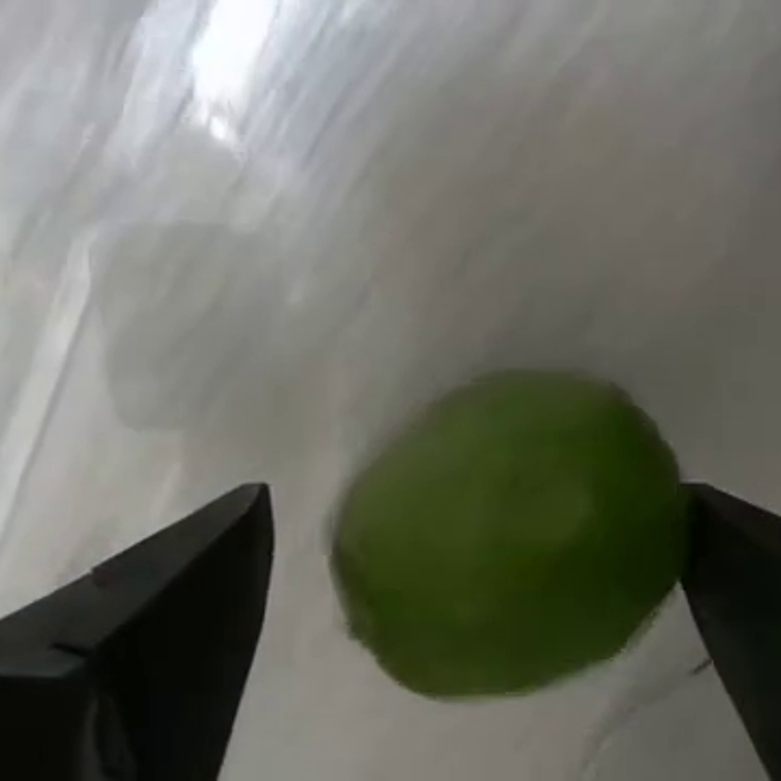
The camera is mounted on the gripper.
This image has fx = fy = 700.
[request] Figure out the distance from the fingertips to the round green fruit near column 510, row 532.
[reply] Close to 0.007 meters.
